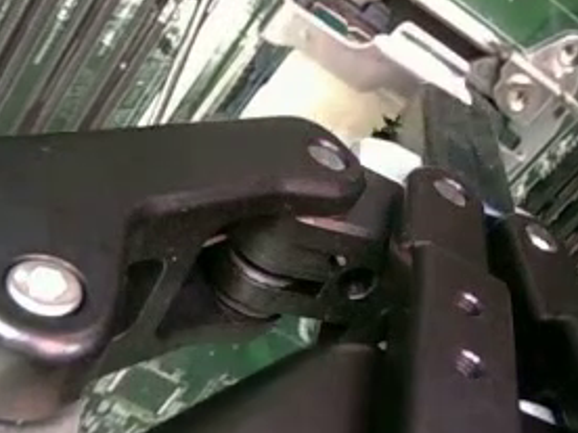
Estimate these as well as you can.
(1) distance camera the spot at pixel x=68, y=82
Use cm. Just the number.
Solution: 17.9
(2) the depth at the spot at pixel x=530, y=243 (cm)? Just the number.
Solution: 12.3
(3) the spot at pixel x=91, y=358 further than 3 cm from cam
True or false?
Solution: true
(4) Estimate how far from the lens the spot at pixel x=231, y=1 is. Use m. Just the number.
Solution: 0.168
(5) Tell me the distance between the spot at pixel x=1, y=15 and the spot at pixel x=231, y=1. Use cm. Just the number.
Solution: 4.6
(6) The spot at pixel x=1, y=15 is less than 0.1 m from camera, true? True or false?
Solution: false
